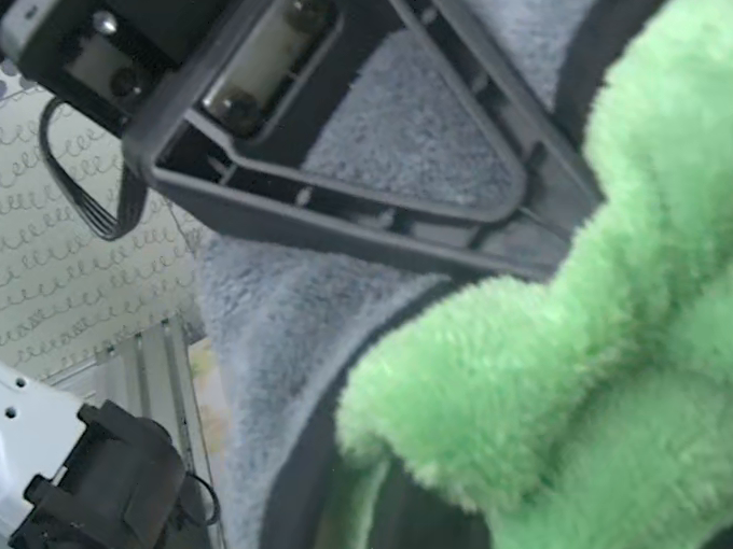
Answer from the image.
Looking at this photo, what's the depth of the surface at 108,525? -> 16 inches
Tell me how far into the scene the surface at 393,436 sits, measured from the camera. -> 3 inches
For the log: distance between the surface at 728,123 and the surface at 393,436? -> 2 inches
Depth to the surface at 362,309, please. -> 5 inches
